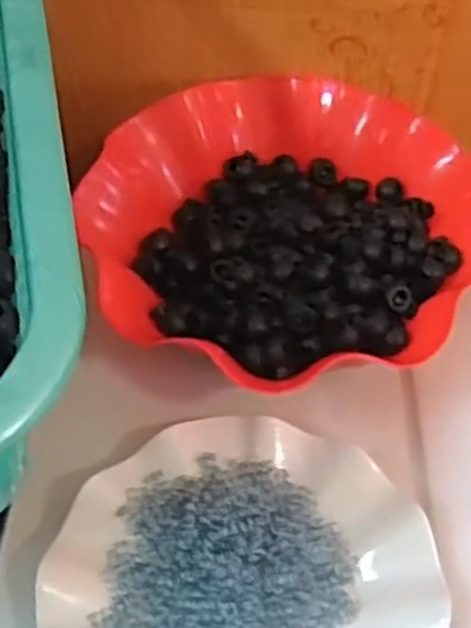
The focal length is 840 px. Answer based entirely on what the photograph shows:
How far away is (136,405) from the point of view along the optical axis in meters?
0.47

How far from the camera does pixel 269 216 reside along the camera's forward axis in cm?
50.2

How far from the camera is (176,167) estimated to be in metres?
0.53

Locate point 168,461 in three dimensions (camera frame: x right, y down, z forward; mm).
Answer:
(-34, 75, 421)

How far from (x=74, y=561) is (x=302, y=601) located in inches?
4.27

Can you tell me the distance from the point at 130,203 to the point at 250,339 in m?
0.13

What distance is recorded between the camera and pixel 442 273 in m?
0.47

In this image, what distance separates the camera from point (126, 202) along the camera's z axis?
1.687 feet

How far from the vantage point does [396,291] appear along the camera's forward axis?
44.8 cm

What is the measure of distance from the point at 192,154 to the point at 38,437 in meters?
0.20

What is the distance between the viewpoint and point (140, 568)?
391 mm

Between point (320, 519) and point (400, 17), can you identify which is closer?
point (320, 519)

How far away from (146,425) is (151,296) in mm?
72

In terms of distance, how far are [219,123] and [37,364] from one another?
0.33 meters

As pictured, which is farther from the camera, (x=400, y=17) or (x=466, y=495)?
(x=400, y=17)

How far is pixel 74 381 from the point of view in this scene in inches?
18.71

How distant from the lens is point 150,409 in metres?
0.47

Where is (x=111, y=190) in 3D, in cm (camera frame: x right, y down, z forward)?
(-7.1, -6.9, 50.8)

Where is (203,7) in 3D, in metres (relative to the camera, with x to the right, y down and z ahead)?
(-0.018, -0.179, 0.536)

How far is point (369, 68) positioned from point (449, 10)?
0.06 meters
